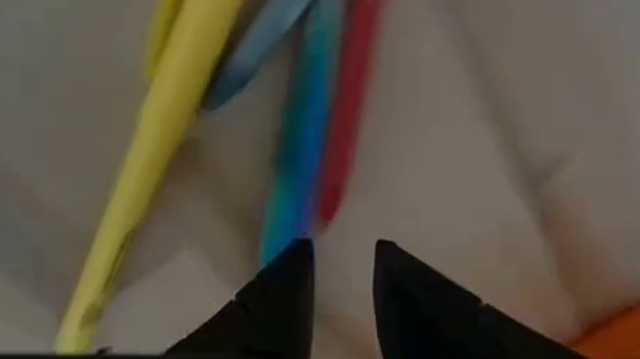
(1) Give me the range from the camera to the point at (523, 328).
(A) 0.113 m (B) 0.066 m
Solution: B
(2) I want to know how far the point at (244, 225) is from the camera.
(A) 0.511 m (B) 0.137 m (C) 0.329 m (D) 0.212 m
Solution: B
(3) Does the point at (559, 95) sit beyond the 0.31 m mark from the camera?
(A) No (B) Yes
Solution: A
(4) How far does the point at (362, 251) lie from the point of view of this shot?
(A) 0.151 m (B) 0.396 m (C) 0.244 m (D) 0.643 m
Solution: A
